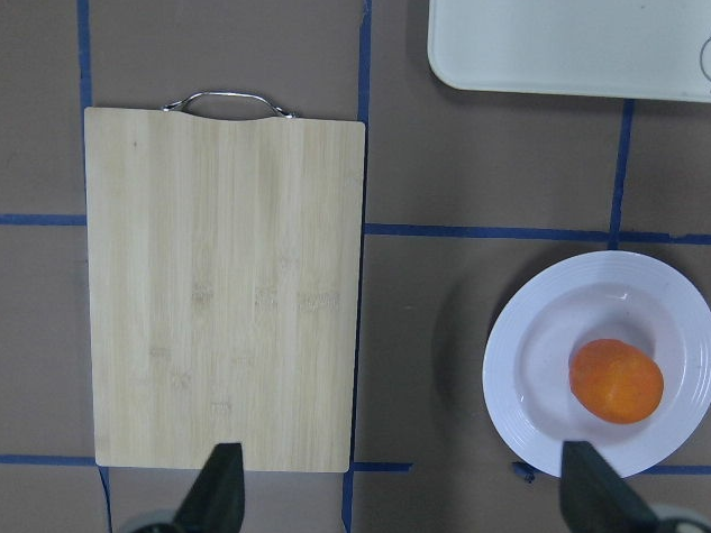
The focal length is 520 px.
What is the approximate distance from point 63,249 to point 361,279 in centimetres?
27.4

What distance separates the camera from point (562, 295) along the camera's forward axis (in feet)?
1.546

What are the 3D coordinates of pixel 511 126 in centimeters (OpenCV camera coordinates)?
(14.1, -12.7, 47.2)

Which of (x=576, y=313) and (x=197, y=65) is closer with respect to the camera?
(x=197, y=65)

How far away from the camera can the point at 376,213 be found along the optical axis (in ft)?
1.580

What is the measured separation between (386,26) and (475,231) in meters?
0.199

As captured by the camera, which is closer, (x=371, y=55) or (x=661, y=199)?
(x=371, y=55)

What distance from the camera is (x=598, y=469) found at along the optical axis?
0.415ft

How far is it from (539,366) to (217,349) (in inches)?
12.09

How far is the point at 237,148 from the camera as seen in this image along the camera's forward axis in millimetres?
454

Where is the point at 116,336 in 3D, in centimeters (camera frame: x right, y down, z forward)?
(-22.0, 6.4, 47.9)

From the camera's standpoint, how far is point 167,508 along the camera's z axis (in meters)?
0.523

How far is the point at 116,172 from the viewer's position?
45.5cm

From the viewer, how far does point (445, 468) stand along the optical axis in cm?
52.5

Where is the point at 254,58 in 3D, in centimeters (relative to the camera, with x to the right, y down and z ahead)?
(-8.8, -18.1, 45.6)

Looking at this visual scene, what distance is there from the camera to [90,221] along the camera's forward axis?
1.516ft

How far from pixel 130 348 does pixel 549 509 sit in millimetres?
449

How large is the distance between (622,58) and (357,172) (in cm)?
25.7

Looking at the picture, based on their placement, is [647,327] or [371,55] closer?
[371,55]

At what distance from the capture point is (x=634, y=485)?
53.6 centimetres

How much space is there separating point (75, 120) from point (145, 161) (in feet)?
0.241
